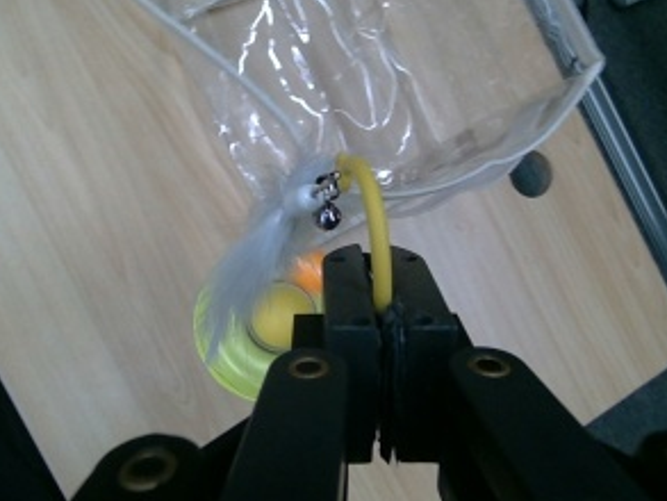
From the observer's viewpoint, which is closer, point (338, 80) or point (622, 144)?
point (338, 80)

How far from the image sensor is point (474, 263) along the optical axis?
1.594ft

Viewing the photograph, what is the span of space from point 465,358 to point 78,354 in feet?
1.344

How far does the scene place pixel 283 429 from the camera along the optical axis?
0.060 m

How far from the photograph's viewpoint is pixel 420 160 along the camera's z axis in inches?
18.95

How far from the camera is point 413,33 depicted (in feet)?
1.600

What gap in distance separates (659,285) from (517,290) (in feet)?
0.545

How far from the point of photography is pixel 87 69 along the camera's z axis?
42.4 centimetres

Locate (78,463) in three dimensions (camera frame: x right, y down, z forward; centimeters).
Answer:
(-20.9, 17.5, 40.2)

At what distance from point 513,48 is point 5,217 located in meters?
0.501

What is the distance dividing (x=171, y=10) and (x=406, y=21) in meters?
0.222

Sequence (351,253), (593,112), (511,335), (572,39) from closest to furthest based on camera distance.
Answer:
(351,253), (572,39), (511,335), (593,112)

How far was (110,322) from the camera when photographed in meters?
0.414

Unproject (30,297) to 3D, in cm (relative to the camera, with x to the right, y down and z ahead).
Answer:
(-24.8, 3.8, 40.1)

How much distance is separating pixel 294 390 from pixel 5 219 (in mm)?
428

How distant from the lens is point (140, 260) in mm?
422

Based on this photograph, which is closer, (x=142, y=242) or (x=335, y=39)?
(x=142, y=242)

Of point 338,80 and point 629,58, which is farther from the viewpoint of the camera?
point 629,58

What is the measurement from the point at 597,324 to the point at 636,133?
1.007 metres

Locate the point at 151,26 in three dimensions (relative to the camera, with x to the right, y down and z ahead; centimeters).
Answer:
(-16.2, -20.0, 43.7)

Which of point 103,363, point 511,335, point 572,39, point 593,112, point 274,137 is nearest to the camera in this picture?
point 572,39

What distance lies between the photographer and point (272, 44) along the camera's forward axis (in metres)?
0.458

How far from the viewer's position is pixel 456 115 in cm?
49.2
